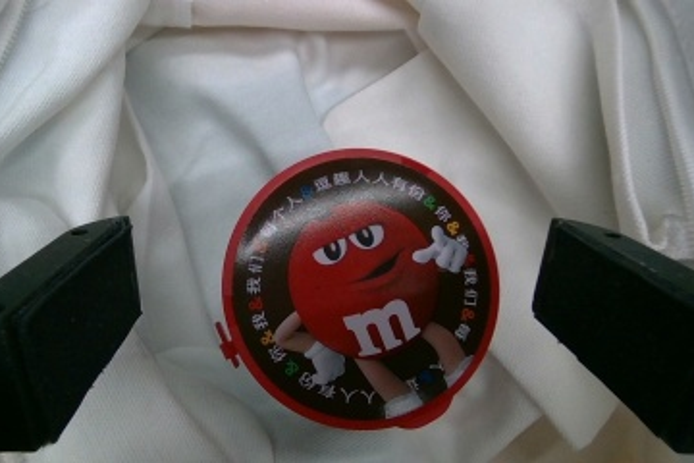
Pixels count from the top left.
<question>Can you tell whether the round red-rimmed candy tin at (361, 284) is broader than 3 centimetres? (yes/no)</question>
<answer>yes</answer>
